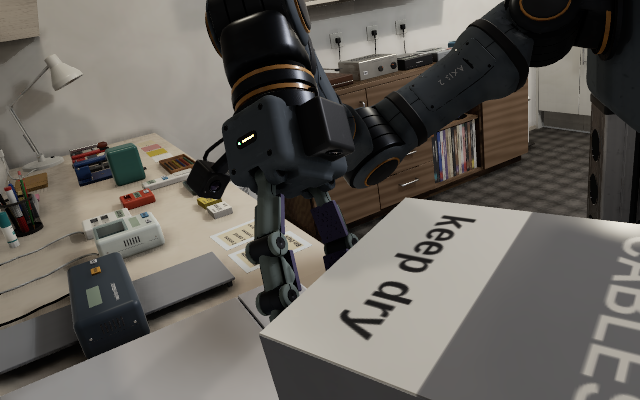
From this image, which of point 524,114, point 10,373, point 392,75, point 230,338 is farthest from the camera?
point 524,114

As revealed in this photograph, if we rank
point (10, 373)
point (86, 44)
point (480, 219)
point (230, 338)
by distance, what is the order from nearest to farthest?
point (480, 219) < point (230, 338) < point (10, 373) < point (86, 44)

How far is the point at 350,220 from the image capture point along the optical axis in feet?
8.63

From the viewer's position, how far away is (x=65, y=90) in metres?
2.23

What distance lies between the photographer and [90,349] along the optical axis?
734mm

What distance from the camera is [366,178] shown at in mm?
640

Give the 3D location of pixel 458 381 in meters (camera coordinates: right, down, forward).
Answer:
(0.055, 0.072, 0.191)

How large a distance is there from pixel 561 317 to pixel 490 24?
1.727ft

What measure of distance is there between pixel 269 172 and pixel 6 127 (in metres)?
2.32

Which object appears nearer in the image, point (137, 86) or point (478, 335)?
point (478, 335)

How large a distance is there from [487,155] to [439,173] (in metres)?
0.36

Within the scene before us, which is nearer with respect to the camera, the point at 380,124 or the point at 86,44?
the point at 380,124

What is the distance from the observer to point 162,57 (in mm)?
2399

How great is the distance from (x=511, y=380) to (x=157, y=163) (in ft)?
5.99

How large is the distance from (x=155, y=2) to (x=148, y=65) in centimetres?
29.8

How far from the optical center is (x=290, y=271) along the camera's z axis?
29.0 cm

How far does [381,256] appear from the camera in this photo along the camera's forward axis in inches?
11.24

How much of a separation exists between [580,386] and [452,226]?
0.13m

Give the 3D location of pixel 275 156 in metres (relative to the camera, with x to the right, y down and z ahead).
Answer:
(-0.028, -0.027, 0.300)

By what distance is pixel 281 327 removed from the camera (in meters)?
0.24

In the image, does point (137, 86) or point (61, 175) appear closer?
point (61, 175)

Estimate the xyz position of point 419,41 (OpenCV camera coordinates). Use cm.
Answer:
(64.7, -103.0, 313.2)

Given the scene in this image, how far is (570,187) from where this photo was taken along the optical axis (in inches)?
108.40
